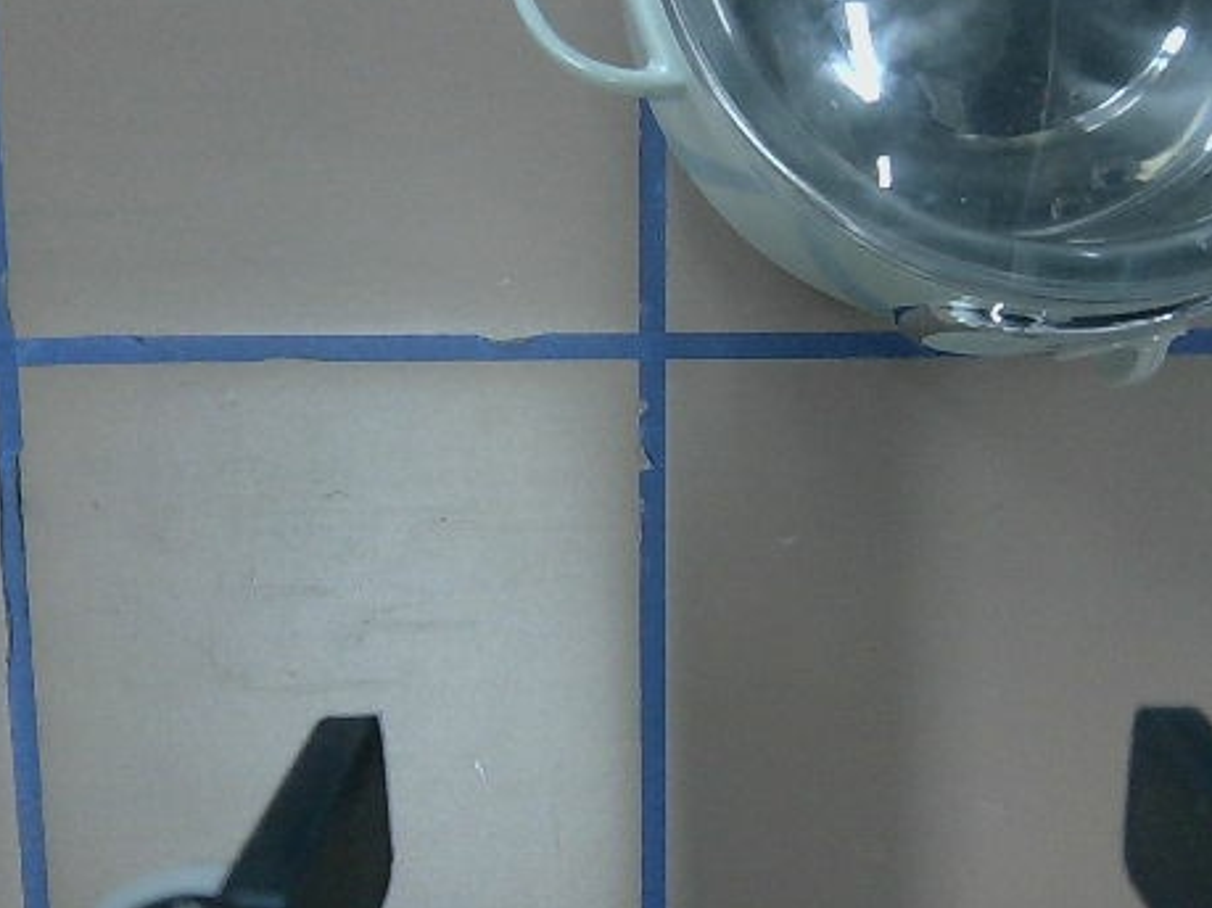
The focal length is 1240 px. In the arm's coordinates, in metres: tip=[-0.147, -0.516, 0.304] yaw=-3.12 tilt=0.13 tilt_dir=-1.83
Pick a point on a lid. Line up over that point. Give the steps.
Lid: pixel (1041, 101)
Going straight down, the gripper lands at: (689, 488)
Gap right in the image ≈ 0.107 m
Gap up in the image ≈ 0.123 m
Image right, in the arm's axes = (cos(yaw), sin(yaw)) = (cos(-3.12), sin(-3.12)) = (-1.000, -0.022)
Image up, in the arm's axes = (-sin(yaw), cos(yaw)) = (0.022, -1.000)
Move = gap right × image right + gap up × image up = 0.107 × (-1.000, -0.022) + 0.123 × (0.022, -1.000) = (-0.104, -0.125) m
New position = tip + move = (-0.147, -0.516) + (-0.104, -0.125) = (-0.251, -0.641) m
Length of the move = √((-0.104)² + (-0.125)²) = 0.163 m
Already lined up (within 0.02 m)? 0.163 ≥ 0.02, so no
